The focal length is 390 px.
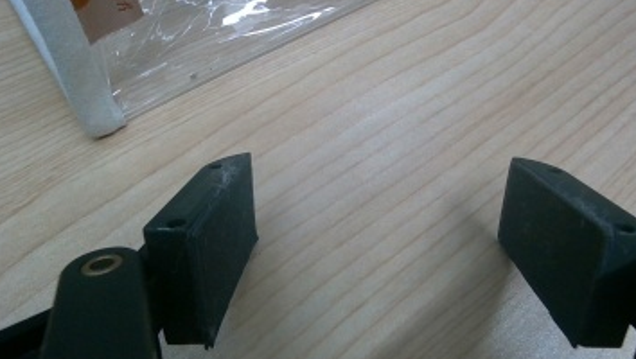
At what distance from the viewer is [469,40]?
0.14 meters

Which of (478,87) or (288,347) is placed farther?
(478,87)

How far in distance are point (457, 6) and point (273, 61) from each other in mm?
76

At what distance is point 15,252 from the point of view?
0.11 metres

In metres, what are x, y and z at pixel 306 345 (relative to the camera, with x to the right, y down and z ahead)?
(-0.003, 0.040, 0.095)

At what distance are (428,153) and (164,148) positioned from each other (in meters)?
0.08

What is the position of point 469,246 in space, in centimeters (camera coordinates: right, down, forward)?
(4.1, 1.8, 10.4)

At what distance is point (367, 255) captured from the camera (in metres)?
0.10

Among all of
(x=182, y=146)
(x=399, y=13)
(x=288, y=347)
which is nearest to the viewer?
(x=288, y=347)

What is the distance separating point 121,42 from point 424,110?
0.11m

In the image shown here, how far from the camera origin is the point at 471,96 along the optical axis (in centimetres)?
12.7

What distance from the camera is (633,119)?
4.80 inches

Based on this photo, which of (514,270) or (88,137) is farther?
(88,137)

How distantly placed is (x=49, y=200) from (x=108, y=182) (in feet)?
0.05

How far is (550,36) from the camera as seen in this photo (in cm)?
13.9

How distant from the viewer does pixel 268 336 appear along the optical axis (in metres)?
0.10

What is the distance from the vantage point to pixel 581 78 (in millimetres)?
130

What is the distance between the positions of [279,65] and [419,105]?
0.05m

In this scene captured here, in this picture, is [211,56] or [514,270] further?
[211,56]

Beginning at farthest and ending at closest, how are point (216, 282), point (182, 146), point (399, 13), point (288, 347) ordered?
point (399, 13), point (182, 146), point (288, 347), point (216, 282)

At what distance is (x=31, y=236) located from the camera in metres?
0.11

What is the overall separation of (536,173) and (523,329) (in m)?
0.04

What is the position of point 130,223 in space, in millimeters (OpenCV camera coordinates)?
(-51, 12, 110)
